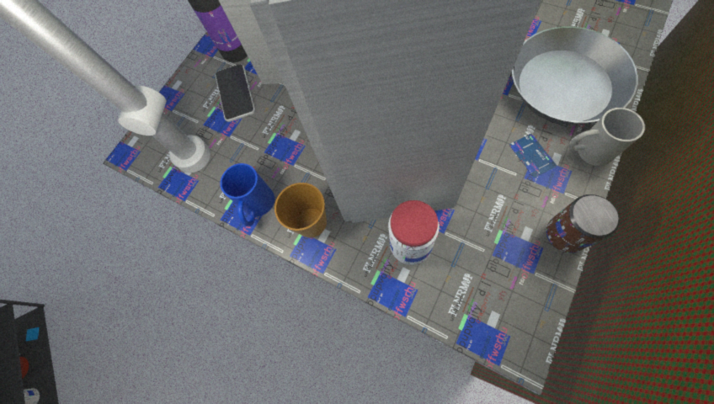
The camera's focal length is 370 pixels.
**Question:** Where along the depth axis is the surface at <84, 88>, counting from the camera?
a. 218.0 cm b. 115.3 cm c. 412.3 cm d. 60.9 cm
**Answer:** a.

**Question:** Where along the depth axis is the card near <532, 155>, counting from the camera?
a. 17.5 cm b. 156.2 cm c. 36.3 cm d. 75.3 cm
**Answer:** d.

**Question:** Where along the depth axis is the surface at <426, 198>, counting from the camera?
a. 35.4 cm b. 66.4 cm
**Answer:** b.

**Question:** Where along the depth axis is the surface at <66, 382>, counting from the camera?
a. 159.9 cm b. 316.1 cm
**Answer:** a.

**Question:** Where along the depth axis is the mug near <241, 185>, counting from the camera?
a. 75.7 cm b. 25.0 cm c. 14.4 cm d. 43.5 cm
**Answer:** a.

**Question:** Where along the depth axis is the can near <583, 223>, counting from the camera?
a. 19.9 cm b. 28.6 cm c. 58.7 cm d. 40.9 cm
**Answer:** c.

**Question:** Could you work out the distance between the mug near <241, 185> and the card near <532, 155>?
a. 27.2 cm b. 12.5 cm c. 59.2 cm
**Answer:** c.

